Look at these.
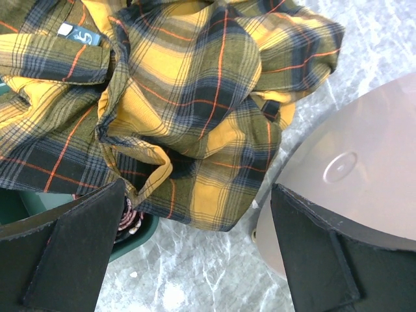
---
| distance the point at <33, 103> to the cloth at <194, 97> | 0.13 meters |
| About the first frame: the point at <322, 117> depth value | 0.41 meters |
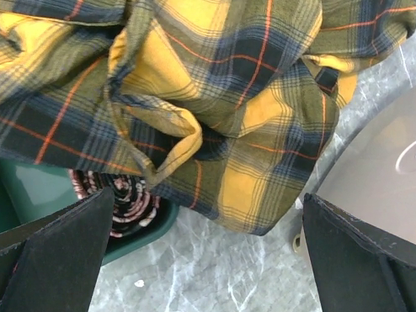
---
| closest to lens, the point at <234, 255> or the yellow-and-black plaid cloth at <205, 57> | The yellow-and-black plaid cloth at <205, 57> |
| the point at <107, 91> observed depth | 0.20 meters |
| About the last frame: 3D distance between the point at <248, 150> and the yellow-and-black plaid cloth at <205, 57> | 0.09 meters |
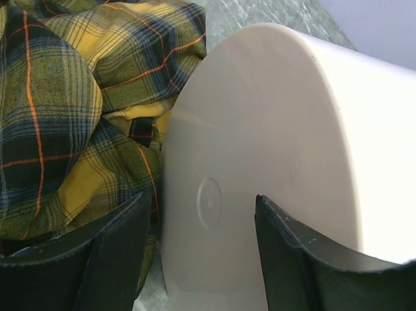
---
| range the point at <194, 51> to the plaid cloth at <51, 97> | 0.17 meters |
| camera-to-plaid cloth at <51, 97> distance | 0.19 meters |
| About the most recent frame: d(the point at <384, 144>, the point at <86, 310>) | 0.12 meters |
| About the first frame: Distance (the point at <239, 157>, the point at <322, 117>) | 0.19 meters |
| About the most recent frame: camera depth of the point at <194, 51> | 0.32 meters |
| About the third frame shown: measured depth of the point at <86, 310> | 0.08 meters |
